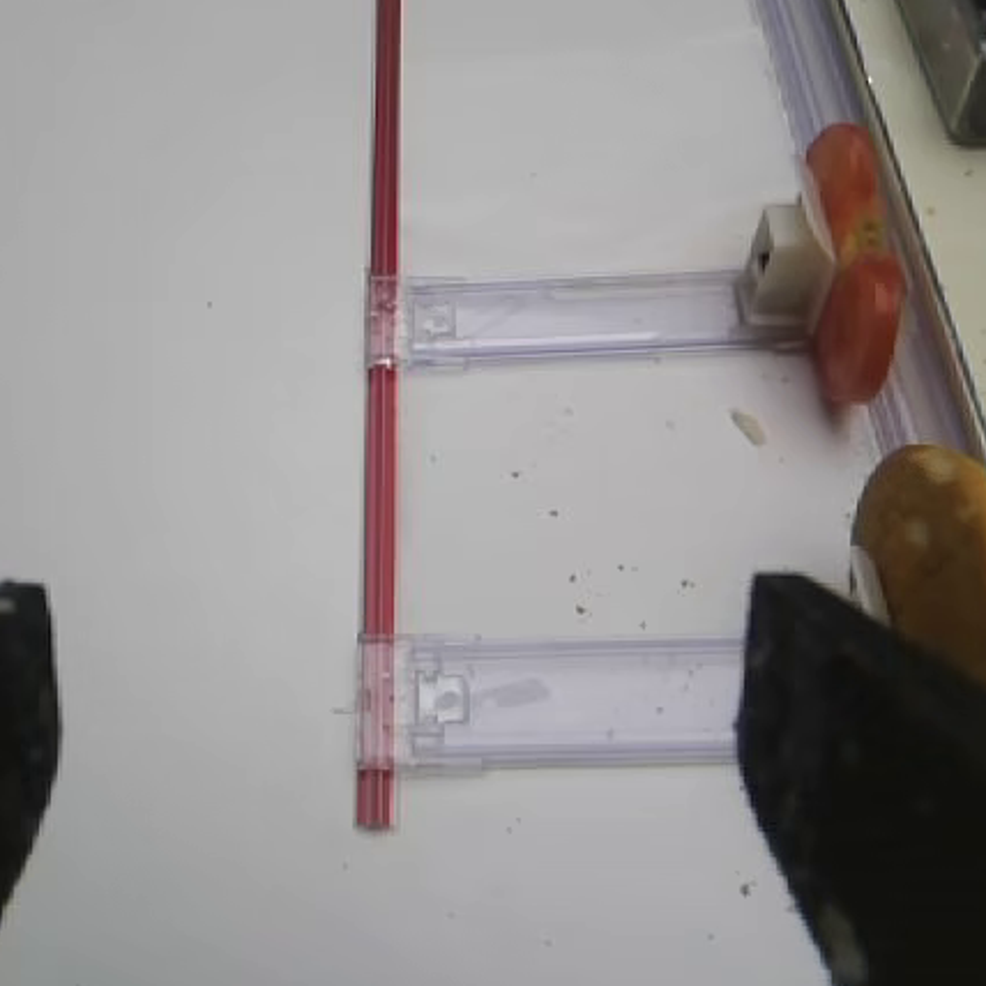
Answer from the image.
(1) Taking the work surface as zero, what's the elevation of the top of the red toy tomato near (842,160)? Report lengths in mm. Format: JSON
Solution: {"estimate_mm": 57}
